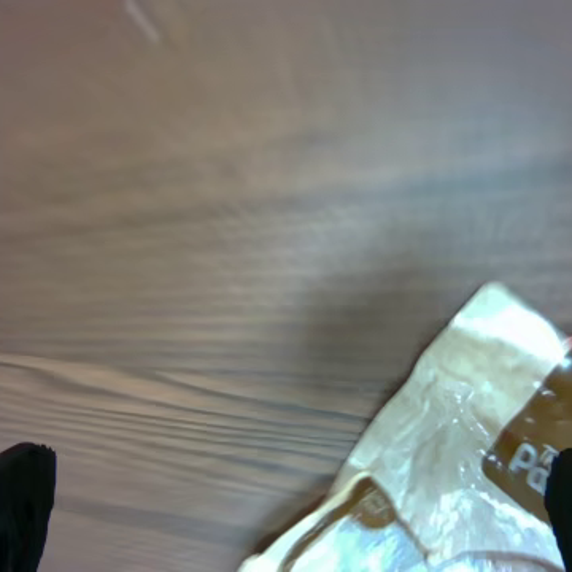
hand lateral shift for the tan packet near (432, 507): right: 5.2 cm
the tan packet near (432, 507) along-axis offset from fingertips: 8.0 cm
